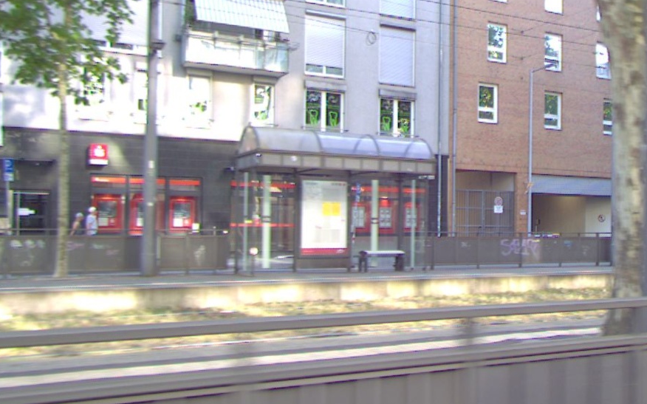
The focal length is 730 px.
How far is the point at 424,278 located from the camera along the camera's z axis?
14918 mm

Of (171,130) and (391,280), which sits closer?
(391,280)

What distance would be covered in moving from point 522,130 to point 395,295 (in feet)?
69.9

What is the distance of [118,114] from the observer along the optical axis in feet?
88.7

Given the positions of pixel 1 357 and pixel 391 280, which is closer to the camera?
pixel 1 357

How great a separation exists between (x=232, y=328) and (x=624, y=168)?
6.22 meters

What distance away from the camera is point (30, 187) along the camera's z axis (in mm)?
26032

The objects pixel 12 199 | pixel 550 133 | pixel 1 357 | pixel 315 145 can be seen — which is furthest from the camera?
pixel 550 133

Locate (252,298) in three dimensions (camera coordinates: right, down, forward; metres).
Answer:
(-1.24, 1.69, 13.56)

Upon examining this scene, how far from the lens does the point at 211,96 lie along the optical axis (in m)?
28.3

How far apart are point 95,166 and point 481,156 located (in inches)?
638

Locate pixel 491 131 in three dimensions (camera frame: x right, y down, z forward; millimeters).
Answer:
(7808, -3146, 33034)

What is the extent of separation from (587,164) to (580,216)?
3.96m

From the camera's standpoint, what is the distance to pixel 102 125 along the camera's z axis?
26.8m

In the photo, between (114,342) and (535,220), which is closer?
(114,342)

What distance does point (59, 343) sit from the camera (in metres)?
9.86

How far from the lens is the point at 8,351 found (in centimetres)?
905

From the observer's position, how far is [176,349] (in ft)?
29.0

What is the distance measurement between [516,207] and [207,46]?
15704mm

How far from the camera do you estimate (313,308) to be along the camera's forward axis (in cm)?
1268

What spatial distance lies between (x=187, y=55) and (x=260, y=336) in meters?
19.0

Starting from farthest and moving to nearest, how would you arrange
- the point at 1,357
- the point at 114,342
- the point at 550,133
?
the point at 550,133 → the point at 114,342 → the point at 1,357

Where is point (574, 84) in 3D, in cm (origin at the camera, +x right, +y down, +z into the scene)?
(1261, -571, 3509)
